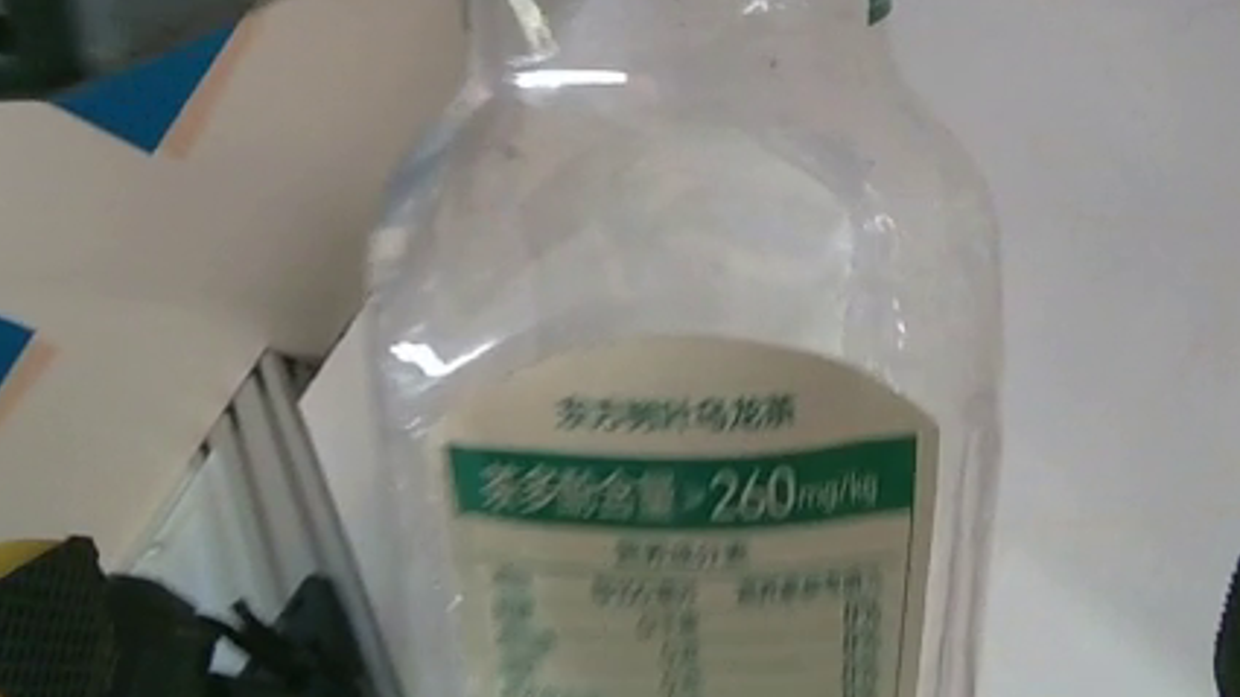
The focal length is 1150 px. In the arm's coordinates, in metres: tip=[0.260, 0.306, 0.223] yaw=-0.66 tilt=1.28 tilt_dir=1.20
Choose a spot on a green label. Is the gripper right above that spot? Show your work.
Green label: pixel (684, 488)
Spot straight below the gripper: (689, 612)
Gap right in the image ≈ 0.006 m
Gap up in the image ≈ 0.007 m
Image right, in the arm's axes = (cos(yaw), sin(yaw)) = (cos(-0.66), sin(-0.66)) = (0.790, -0.613)
Image up, in the arm's axes = (-sin(yaw), cos(yaw)) = (0.613, 0.790)
Move = gap right × image right + gap up × image up = 0.006 × (0.790, -0.613) + 0.007 × (0.613, 0.790) = (0.009, 0.002) m
Goal = tip + move = (0.260, 0.306) + (0.009, 0.002) = (0.269, 0.308) m
Length of the move = √(0.009² + 0.002²) = 0.009 m
Lined up (within 0.02 m)? 0.009 < 0.02, so yes
